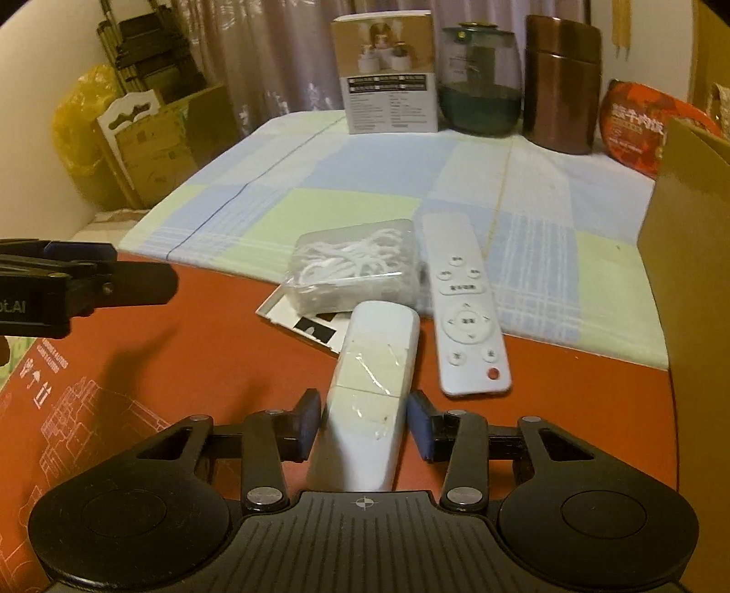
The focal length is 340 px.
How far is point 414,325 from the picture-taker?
16.5 cm

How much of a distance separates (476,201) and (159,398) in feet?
1.00

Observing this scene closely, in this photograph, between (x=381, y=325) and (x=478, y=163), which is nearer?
(x=381, y=325)

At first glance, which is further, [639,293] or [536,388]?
[639,293]

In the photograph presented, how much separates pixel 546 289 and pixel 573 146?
28.7 centimetres

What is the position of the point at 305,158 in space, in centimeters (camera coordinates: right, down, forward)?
(-7.7, -20.5, 40.8)

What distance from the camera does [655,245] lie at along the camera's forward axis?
7.52 inches

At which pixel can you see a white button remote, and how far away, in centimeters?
(463, 305), 19.6 centimeters

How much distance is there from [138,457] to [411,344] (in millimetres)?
119

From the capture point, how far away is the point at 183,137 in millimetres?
827

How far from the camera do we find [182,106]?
77.6 cm

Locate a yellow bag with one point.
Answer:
[77,132]

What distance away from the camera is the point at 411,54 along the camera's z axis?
339mm

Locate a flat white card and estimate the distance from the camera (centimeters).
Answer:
[292,319], 21.9 centimeters

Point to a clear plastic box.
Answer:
(353, 269)

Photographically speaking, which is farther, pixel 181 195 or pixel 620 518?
pixel 181 195

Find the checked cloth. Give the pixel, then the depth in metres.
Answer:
[365,182], 0.338 metres

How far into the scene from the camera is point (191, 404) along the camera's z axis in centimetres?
18.7

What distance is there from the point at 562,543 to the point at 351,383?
10.6 cm

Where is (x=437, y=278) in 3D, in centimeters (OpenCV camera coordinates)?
(4.6, -2.4, 21.1)

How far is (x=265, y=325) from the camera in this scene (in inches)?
8.86

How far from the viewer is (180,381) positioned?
20.0 cm

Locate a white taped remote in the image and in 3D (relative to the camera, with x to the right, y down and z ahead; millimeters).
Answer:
(372, 378), at (3, 26, 140)
